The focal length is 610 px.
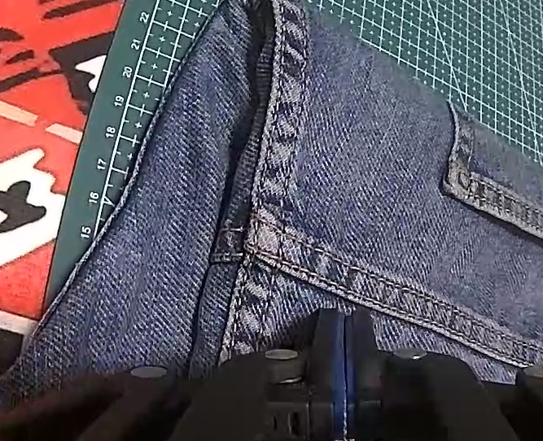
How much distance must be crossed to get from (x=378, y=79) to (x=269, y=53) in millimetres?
39

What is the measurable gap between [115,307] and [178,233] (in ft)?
0.09

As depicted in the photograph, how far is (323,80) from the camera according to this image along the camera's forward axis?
0.548ft

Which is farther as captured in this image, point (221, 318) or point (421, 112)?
point (421, 112)

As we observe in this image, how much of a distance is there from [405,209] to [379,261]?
19 millimetres

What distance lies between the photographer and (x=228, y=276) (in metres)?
0.16

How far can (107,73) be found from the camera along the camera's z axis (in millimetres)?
169

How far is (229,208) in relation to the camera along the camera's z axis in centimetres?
15.9

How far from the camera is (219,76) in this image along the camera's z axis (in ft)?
0.56

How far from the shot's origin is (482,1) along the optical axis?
26.8cm

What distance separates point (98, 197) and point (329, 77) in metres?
0.07

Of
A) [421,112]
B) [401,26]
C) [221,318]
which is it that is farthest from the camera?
[401,26]

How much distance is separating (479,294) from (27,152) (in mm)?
146

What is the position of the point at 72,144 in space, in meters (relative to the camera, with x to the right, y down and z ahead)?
(-0.056, -0.021, 0.163)

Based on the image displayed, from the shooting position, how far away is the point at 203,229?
6.36 inches

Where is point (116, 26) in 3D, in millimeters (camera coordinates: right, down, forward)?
(-48, -58, 173)

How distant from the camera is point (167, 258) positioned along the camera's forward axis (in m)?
0.16

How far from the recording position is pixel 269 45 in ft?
0.53

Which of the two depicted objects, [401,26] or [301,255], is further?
[401,26]

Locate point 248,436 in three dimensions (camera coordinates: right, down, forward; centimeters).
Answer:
(-0.3, 2.8, 7.5)

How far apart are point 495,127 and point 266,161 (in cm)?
14.2

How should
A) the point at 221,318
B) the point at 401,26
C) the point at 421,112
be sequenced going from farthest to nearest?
the point at 401,26 > the point at 421,112 > the point at 221,318
